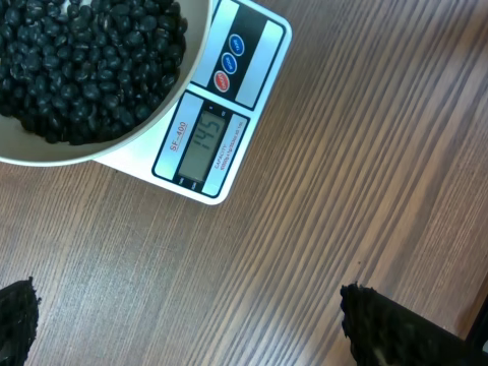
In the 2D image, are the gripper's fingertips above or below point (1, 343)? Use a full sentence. In the 2D image, the gripper's fingertips are above point (1, 343).
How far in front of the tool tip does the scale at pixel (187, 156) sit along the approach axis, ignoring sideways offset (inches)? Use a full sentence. Depth-wise, along the approach, the scale at pixel (187, 156) lies in front of the fingers by 6 inches.
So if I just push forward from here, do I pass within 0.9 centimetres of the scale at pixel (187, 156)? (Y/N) N
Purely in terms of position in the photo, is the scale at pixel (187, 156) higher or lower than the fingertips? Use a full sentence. The scale at pixel (187, 156) is higher in the photo.
